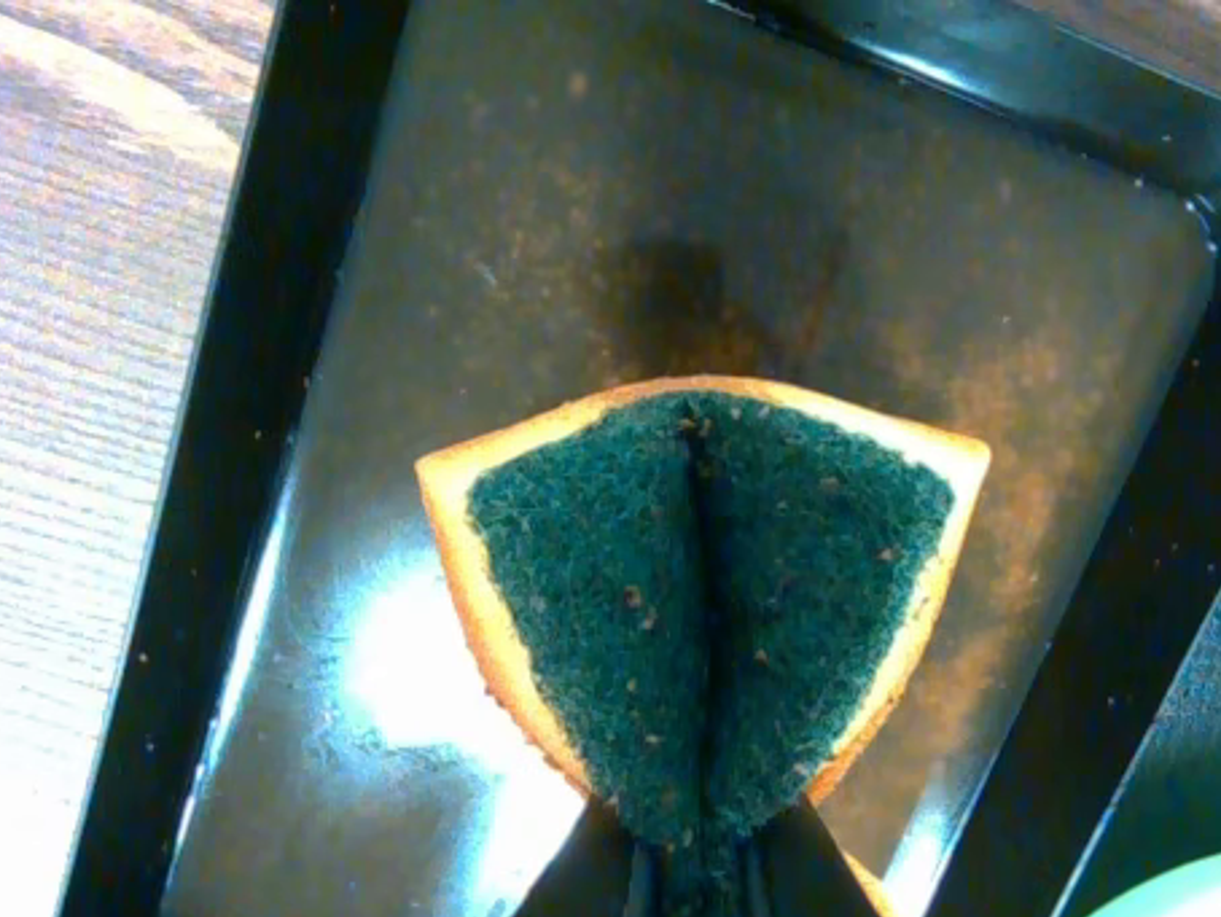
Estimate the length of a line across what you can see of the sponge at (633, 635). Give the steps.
Physical span: about 4.0 cm
Endpoints: (449, 577), (882, 714)
Span in the image = sqrt((882 - 449)^2 + (714 - 577)^2) = 454 px
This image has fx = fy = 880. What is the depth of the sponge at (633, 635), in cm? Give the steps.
Distance from the camera = focal length * physical span / span in the image = 880 * 4.0 / 454 = 7.8 cm
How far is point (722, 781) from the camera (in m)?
0.072
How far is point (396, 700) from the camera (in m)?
0.199
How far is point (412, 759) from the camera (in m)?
0.202
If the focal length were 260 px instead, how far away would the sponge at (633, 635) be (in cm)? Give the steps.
Distance from the camera = focal length * physical span / span in the image = 260 * 4.0 / 454 = 2.3 cm
